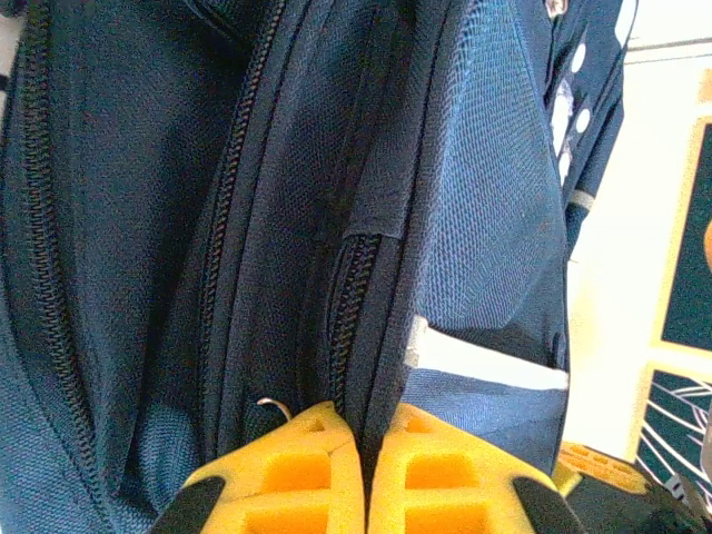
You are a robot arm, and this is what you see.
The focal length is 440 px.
What is the range offset of point (x=689, y=272) behind point (x=332, y=334)?
516 millimetres

Checking: how far is point (x=485, y=138) from my camera right now?
104 millimetres

Depth to point (x=86, y=90), please.
88 millimetres

Measure the straight-line distance from point (x=619, y=150) to point (x=445, y=284).
691 millimetres

